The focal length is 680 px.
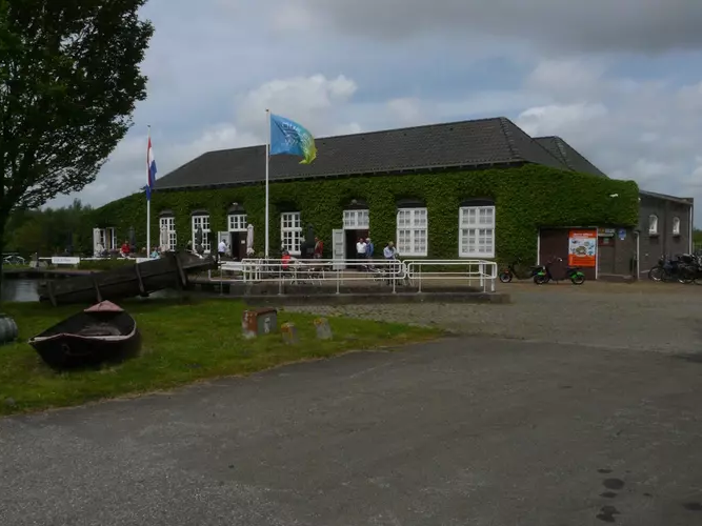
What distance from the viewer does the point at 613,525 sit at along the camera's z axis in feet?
15.0

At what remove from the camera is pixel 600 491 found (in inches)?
205

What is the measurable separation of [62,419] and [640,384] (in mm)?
7237

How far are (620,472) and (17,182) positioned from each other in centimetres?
1554

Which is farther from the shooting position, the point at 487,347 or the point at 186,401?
the point at 487,347

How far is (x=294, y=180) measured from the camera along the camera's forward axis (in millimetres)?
37918

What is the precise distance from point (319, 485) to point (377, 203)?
30070 millimetres

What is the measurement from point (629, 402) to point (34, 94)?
1385 cm

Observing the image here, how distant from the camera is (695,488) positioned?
5251 mm

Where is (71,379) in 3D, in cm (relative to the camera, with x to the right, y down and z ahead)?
(-399, 166, 965)

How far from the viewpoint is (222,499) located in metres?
5.07

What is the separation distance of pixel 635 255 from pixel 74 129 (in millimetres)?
24985

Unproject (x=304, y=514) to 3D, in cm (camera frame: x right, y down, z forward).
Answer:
(-32, 176, 477)

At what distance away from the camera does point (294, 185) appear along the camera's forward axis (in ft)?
124

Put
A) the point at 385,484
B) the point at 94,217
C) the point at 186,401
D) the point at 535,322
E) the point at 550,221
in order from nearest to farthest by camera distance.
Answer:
the point at 385,484 < the point at 186,401 < the point at 535,322 < the point at 550,221 < the point at 94,217

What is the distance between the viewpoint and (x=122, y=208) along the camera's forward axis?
4635cm

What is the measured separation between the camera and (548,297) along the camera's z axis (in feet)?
73.0

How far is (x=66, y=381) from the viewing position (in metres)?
9.49

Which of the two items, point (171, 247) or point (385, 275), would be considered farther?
point (171, 247)

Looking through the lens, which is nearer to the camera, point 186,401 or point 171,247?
point 186,401

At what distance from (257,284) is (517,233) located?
1496 cm

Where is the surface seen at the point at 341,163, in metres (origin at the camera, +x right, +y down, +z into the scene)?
(-0.52, -5.45, 37.34)

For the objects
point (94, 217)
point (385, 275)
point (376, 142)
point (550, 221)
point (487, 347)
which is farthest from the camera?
point (94, 217)
